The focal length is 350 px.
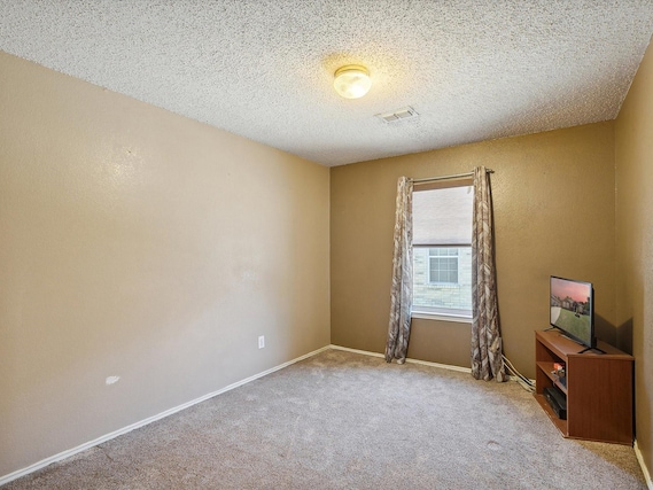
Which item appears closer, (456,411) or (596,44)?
(596,44)

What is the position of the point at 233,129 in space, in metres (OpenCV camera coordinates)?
(-0.89, -1.11, 3.39)

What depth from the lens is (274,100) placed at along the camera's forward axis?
9.03 feet

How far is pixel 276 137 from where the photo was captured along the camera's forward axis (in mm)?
3618

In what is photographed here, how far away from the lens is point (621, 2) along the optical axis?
162cm

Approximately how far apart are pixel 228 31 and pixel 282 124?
4.52 ft

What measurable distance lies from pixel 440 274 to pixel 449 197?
0.90m

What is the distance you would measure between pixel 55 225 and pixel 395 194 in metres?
3.31

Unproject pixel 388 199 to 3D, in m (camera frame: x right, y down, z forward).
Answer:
(0.78, -0.57, 4.34)

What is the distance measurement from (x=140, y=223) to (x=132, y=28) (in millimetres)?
1371

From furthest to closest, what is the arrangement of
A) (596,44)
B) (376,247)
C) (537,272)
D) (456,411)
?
(376,247) > (537,272) > (456,411) > (596,44)

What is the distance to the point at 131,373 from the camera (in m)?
2.66

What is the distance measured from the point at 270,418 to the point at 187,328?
103cm

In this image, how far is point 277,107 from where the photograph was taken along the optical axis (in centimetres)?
288

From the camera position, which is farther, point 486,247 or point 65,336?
point 486,247

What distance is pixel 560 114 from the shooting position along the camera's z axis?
2973mm

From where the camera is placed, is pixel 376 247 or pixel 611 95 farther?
pixel 376 247

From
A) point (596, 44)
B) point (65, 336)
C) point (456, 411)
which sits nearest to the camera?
point (596, 44)

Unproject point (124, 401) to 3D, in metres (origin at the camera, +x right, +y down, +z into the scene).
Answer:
(-1.48, 1.14, 2.61)

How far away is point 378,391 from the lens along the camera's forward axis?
326 centimetres

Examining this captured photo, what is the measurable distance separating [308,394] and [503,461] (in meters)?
1.65

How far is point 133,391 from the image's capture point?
8.75 feet

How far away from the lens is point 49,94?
7.51 feet
